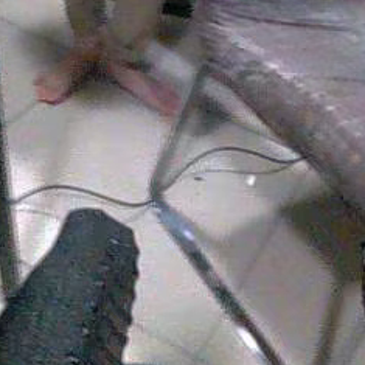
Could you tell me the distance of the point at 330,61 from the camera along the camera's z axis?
0.731 meters

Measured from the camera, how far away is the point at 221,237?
1.052 meters

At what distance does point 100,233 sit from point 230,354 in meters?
0.853

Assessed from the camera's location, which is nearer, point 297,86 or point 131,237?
point 131,237

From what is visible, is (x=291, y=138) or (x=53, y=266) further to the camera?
(x=291, y=138)

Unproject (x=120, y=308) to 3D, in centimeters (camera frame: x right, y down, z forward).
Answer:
(-0.9, 1.7, 8.7)

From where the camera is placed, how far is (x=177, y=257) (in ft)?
3.332

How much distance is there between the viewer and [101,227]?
9.4 centimetres

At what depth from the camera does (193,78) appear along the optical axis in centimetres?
87.2

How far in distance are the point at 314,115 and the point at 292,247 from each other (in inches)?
16.78

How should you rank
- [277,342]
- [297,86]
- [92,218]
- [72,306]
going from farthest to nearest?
1. [277,342]
2. [297,86]
3. [92,218]
4. [72,306]

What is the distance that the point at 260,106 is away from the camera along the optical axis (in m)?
0.733

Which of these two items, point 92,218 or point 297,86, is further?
point 297,86

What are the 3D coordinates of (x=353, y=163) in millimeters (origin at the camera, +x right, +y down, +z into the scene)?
(172, -19, 633)

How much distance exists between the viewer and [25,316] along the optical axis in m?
0.071

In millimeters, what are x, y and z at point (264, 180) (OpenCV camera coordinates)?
(150, -3, 1156)

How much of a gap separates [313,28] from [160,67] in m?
0.591

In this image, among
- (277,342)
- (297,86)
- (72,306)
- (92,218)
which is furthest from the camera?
(277,342)

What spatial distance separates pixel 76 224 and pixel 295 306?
0.918 m

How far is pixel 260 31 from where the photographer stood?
761mm

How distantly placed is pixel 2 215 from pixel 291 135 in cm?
36.2

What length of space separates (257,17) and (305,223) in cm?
43.6

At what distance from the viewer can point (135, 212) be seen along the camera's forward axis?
1.067 meters
